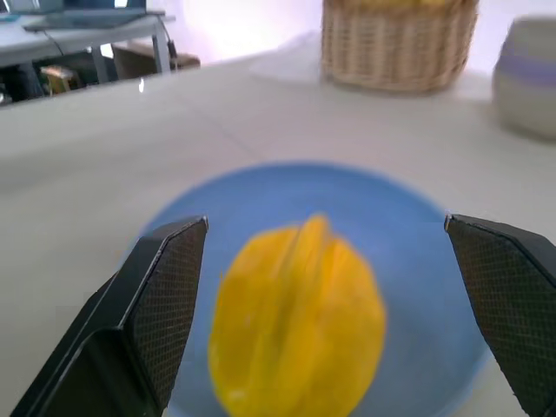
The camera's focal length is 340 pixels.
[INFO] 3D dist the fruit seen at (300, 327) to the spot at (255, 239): 5 centimetres.
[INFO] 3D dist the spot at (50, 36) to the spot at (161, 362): 125 centimetres.
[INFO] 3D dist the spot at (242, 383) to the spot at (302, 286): 4 centimetres.
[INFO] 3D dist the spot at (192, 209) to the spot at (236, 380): 13 centimetres.
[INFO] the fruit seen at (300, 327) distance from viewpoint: 13 centimetres.
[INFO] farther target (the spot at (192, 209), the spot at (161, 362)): The spot at (192, 209).
